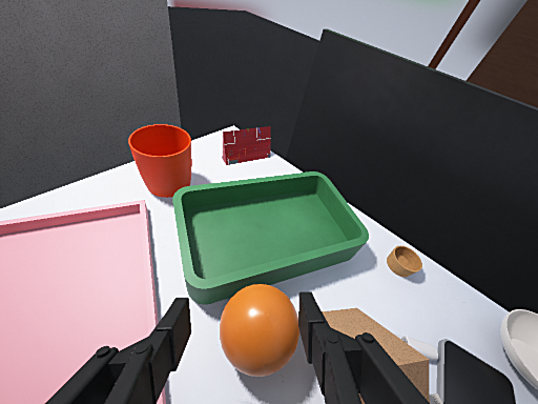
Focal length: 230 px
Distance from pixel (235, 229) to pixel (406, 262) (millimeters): 229
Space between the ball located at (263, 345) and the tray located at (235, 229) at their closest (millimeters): 8
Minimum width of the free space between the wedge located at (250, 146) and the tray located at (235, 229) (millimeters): 79
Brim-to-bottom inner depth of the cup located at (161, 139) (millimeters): 67
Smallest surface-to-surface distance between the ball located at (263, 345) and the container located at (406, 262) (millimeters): 158
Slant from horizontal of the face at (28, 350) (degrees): 0
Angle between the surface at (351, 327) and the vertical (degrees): 41
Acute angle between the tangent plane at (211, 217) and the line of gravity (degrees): 90
